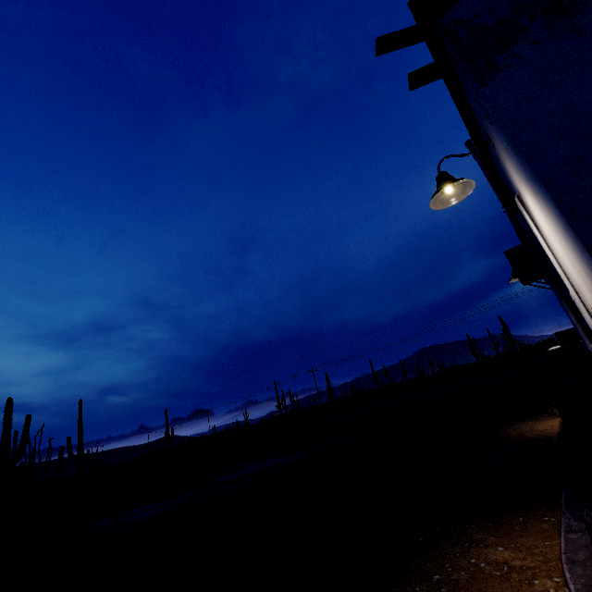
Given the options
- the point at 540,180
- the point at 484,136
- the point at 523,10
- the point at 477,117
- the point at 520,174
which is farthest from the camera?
the point at 484,136

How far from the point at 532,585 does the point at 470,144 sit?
530 centimetres

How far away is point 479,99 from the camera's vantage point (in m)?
2.17

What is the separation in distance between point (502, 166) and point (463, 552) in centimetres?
401

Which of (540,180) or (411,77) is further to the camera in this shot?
(411,77)

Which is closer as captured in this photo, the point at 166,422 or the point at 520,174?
the point at 520,174

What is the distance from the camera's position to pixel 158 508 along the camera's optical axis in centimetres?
1173

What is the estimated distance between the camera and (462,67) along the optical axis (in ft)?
6.85

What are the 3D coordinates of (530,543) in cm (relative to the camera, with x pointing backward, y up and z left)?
(-287, -240, -227)

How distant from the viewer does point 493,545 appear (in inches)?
118

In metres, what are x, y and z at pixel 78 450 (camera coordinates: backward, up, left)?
(-33.78, -17.58, 24.86)

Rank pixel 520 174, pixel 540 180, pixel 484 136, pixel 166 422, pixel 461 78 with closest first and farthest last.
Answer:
pixel 540 180 → pixel 520 174 → pixel 461 78 → pixel 484 136 → pixel 166 422

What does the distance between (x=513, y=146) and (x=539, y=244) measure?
2.89 meters

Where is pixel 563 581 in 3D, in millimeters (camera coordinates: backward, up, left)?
(-2307, -2224, -2087)

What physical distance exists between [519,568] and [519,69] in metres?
3.87

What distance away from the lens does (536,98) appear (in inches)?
67.7

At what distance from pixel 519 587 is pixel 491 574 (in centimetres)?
26

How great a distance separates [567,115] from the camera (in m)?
1.62

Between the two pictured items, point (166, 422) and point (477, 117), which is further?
point (166, 422)

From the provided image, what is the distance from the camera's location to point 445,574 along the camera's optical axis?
9.08 ft

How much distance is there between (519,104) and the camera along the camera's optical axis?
1772mm

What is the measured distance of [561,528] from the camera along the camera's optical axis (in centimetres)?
288

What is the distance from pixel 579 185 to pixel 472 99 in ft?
4.87
